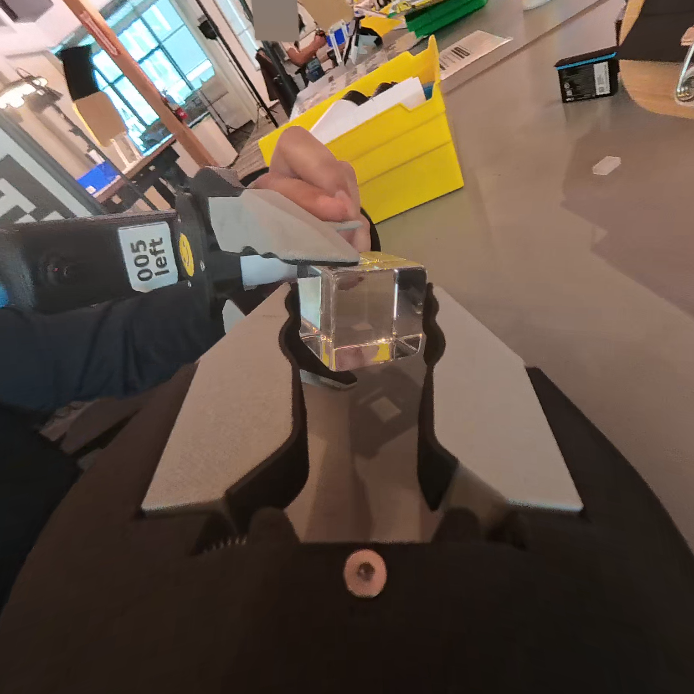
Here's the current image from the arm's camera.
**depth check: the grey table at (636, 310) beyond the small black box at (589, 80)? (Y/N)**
N

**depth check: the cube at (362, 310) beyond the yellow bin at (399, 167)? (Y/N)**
N

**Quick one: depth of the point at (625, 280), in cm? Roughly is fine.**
20

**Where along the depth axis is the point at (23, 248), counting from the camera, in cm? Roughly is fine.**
17

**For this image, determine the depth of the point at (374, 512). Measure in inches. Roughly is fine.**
8

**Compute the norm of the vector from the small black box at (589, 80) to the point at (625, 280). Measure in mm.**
263

